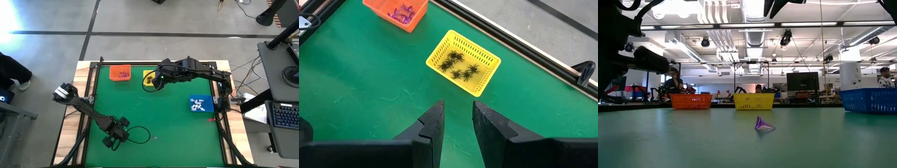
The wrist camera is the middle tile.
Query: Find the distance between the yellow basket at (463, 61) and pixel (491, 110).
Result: Estimated: 34.6 cm.
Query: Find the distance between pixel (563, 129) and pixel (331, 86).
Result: Estimated: 63.1 cm.
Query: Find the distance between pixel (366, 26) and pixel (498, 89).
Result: Estimated: 42.9 cm.
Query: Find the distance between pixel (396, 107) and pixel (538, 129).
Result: Estimated: 37.4 cm.
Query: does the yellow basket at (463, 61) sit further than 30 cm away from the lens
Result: yes
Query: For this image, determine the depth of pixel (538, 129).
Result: It's 39.0 cm away.
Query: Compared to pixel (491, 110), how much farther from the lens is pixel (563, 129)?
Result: Roughly 30.4 cm.
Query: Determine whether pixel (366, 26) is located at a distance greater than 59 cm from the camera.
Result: no
